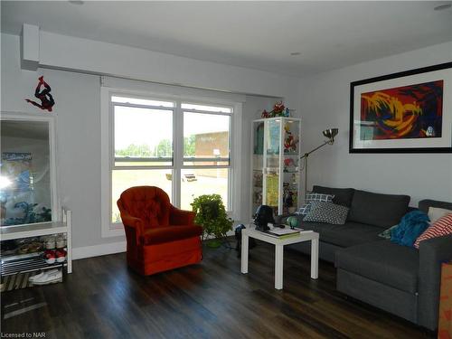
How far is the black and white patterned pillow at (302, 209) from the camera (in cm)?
453.1
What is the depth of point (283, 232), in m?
3.363
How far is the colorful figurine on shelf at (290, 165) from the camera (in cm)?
507.4
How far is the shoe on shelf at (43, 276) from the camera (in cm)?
331.6
